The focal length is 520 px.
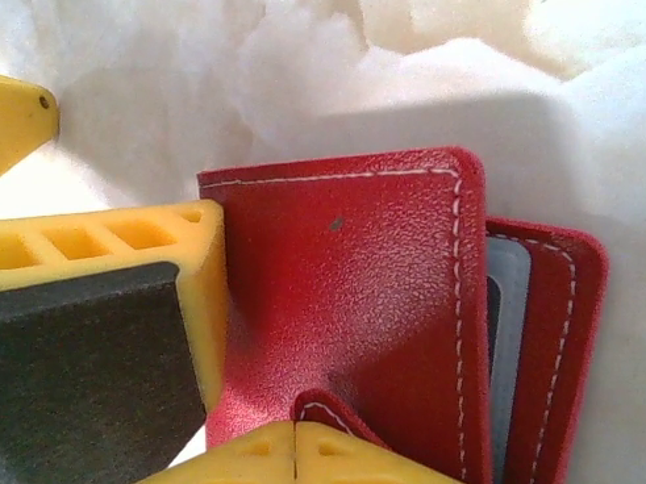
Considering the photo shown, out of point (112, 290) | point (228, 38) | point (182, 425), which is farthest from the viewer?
point (228, 38)

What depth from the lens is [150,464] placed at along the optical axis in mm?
89

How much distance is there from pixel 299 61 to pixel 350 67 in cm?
1.3

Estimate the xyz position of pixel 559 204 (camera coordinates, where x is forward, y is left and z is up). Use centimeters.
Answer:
(7.8, -3.5, 0.6)

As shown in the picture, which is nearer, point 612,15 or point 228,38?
point 612,15

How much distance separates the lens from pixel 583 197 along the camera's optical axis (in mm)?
76

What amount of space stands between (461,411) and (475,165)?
0.034m

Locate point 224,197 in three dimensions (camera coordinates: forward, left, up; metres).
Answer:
(0.109, 0.021, 0.009)

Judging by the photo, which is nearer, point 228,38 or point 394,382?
point 394,382

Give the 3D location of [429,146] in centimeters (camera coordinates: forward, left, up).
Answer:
(8.9, -1.8, 1.6)

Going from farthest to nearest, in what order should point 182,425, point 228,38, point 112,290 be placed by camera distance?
point 228,38 > point 182,425 > point 112,290

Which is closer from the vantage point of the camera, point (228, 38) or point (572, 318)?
point (572, 318)

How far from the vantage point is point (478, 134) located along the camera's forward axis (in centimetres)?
8.4

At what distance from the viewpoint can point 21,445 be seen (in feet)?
0.214

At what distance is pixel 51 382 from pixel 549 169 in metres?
0.076

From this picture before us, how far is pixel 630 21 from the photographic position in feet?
0.227

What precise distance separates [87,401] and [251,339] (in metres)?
0.041

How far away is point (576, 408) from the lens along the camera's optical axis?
7.7 cm

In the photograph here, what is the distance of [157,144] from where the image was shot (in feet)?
0.450

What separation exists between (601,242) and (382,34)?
0.049 metres

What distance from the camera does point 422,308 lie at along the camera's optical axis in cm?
7.5

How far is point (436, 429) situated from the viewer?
76 mm

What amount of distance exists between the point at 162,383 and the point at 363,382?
0.108 feet
